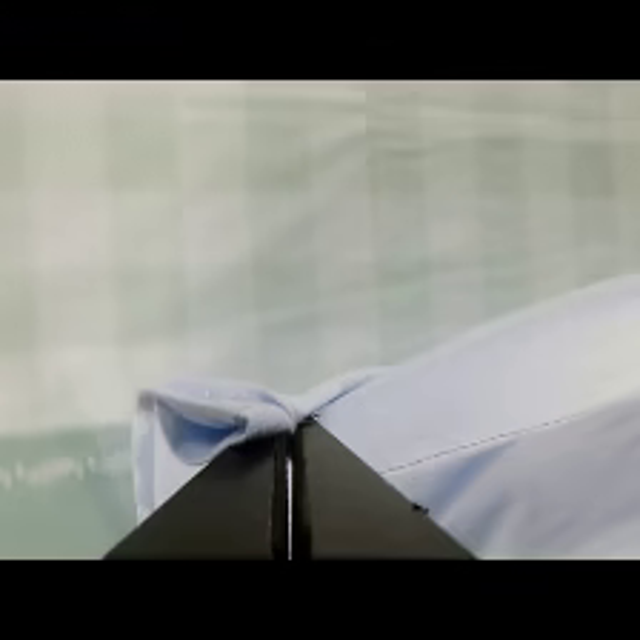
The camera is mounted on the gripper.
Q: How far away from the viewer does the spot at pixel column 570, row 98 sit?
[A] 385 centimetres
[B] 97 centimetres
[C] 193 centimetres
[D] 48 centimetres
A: D
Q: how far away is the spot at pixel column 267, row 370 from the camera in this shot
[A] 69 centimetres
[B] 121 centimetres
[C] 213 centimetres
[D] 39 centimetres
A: D
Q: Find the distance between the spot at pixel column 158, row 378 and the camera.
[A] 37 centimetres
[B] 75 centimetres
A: A
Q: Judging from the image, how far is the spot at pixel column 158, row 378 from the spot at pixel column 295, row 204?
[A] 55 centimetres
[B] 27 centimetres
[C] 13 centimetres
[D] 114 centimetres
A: C
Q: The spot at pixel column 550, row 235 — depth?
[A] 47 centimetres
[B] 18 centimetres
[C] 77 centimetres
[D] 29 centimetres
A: A
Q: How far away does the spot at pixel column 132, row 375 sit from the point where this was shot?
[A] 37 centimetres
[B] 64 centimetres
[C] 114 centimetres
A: A
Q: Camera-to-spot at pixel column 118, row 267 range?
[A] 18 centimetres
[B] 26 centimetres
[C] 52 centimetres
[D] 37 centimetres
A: D
